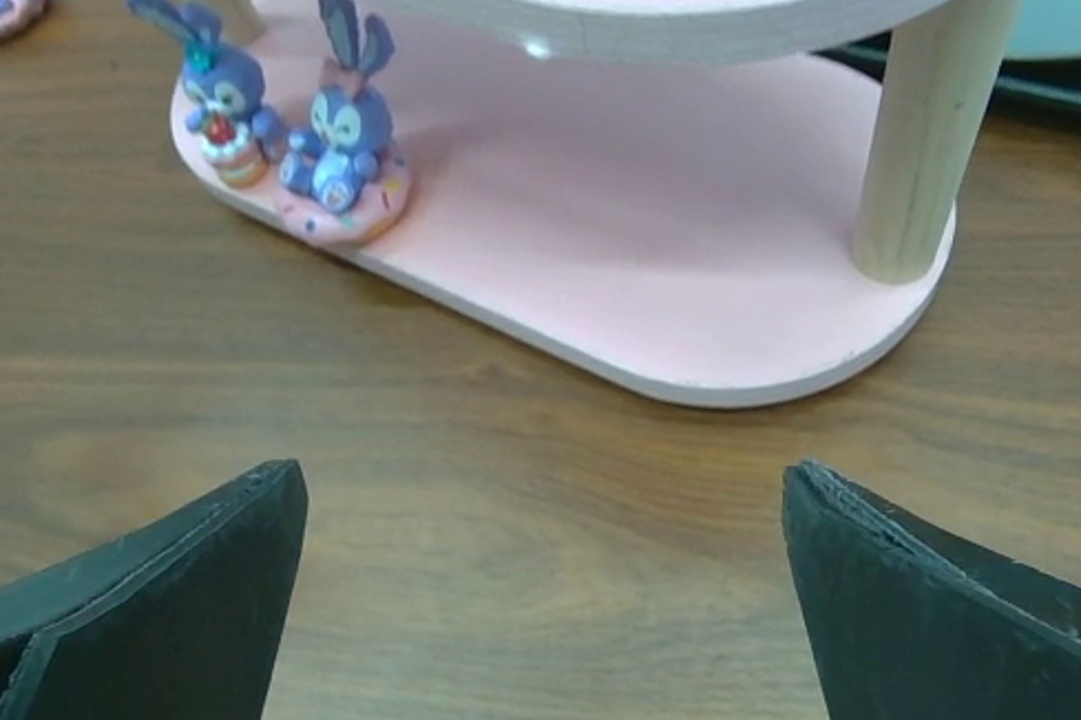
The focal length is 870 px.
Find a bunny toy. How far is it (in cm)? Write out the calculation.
Position in the image: (222, 78)
Edge pixels: (180, 6), (261, 176)
Size in pixels = √((261 - 180)² + (176 - 6)²) = 188 px
True size ≈ 8.1 cm
Distance = focal length · true size / size in pixels = 870 · 8.1 / 188 = 37.5 cm
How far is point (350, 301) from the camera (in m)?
0.404
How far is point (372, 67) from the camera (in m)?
0.352
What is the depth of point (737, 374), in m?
0.319
